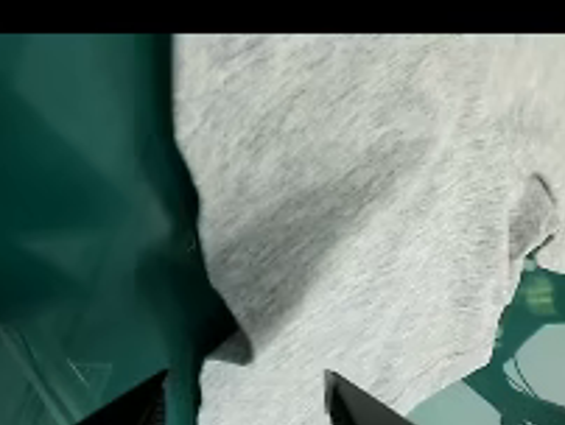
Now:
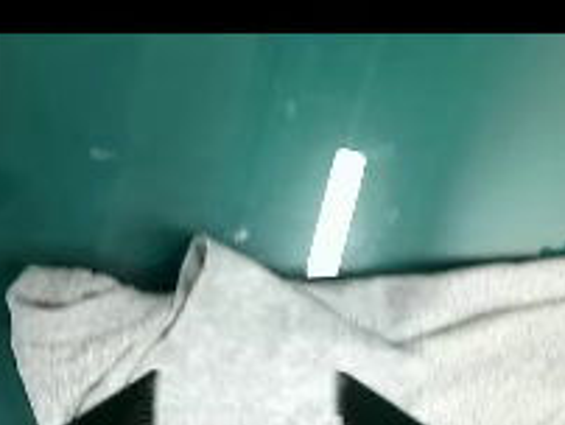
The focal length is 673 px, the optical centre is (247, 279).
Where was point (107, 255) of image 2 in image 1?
out of view
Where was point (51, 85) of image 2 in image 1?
out of view
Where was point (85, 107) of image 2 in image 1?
out of view
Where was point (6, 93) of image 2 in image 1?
out of view
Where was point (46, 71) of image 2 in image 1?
out of view
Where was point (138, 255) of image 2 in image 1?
out of view
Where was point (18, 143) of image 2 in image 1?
out of view
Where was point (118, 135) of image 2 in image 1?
out of view
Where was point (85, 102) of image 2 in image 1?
out of view
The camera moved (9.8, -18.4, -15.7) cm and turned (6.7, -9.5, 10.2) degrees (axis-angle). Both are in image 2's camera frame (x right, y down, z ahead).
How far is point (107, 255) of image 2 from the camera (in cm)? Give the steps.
Same point in image 1: out of view, so can't triangulate
Depth ≈ 27.8 cm
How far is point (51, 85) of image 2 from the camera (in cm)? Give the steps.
Same point in image 1: out of view, so can't triangulate
Depth ≈ 24.7 cm
